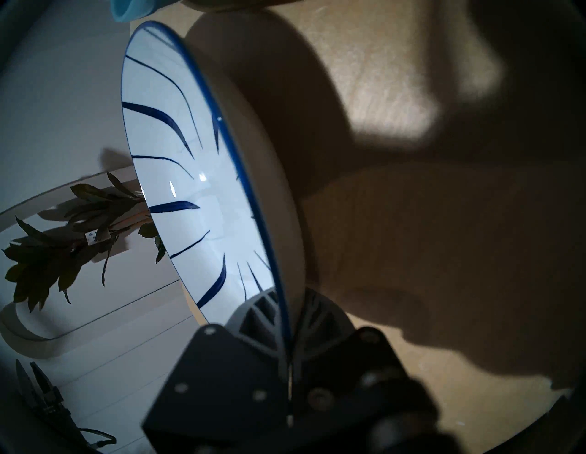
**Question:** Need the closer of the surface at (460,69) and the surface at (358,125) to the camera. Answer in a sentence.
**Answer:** Between the surface at (460,69) and the surface at (358,125), the one closer to the camera is the surface at (460,69).

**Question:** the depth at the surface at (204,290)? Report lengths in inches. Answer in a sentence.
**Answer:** Measured from the camera, the surface at (204,290) is 8.2 in away.

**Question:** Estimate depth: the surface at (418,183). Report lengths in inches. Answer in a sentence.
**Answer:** The depth of the surface at (418,183) is 2.4 in.

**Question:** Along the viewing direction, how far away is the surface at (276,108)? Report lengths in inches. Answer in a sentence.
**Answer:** The camera's distance to the surface at (276,108) comes out to 3.5 in.

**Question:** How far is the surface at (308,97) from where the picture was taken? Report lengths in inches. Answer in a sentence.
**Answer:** From the lens, the surface at (308,97) is about 2.9 in away.

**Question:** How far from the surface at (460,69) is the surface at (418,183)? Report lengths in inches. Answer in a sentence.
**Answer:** The real-world distance between the surface at (418,183) and the surface at (460,69) is approximately 1.2 in.

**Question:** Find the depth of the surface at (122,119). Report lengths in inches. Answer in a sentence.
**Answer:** The camera depth at the surface at (122,119) is 44.5 in.

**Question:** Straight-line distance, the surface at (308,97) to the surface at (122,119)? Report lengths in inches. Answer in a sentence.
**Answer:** The Euclidean distance from the surface at (308,97) to the surface at (122,119) measures 61.1 in.

